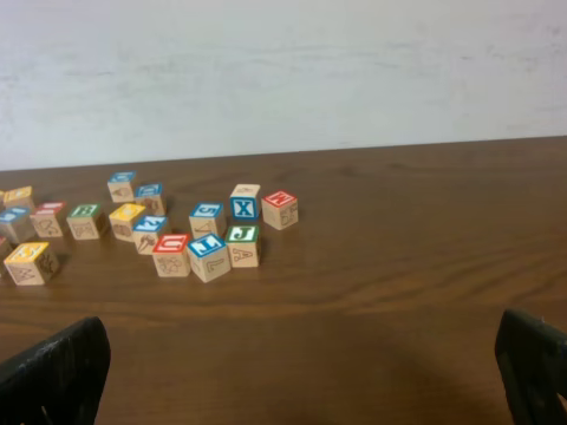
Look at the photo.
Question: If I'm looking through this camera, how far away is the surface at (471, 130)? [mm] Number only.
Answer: 602

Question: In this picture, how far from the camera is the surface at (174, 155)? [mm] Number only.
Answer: 623

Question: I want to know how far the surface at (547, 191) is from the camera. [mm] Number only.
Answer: 454

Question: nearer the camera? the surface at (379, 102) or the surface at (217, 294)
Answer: surface at (217, 294)

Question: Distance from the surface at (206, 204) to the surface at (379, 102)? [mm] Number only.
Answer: 319

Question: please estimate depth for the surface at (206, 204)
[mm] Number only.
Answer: 428

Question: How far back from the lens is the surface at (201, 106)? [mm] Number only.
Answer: 582

